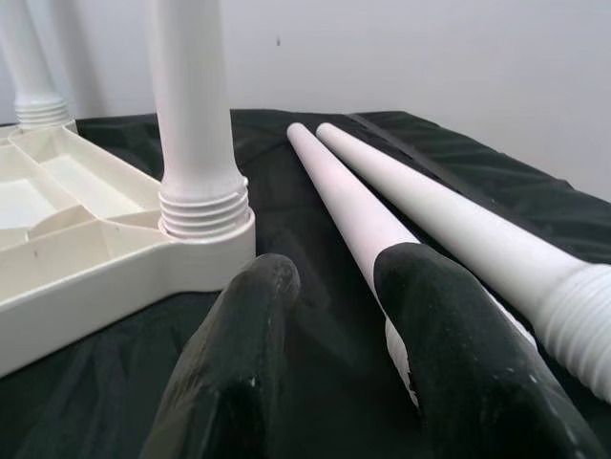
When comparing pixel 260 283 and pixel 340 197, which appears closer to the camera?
pixel 260 283

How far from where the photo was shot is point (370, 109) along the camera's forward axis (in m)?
0.546

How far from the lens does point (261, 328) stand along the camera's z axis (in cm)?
6.5

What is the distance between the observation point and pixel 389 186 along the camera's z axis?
9.84 inches

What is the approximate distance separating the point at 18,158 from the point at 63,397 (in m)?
0.286

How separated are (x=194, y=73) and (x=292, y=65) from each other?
1.232 ft

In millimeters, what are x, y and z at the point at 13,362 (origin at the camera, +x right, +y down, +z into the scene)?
(-116, 55, 153)

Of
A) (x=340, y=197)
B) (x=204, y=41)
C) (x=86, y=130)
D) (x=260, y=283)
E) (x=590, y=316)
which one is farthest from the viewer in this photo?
(x=86, y=130)

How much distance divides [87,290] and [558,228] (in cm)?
26.3

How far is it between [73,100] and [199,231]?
394 millimetres

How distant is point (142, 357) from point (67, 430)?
3.5cm

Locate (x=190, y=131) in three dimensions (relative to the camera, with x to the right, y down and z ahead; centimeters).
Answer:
(-5.3, -4.2, 17.8)

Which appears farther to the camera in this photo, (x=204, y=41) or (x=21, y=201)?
(x=21, y=201)

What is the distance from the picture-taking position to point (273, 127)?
46.9 centimetres

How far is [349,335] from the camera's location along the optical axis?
15.9cm

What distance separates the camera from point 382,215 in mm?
205

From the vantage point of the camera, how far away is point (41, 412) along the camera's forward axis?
0.136 m

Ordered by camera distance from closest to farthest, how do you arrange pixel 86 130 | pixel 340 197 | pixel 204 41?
1. pixel 204 41
2. pixel 340 197
3. pixel 86 130

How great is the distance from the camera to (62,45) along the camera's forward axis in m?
0.447

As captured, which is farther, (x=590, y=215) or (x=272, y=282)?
(x=590, y=215)

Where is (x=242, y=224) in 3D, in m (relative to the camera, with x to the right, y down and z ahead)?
(-0.033, 0.000, 0.203)

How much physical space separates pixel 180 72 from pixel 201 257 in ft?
0.281

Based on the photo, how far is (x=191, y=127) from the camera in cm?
17.7
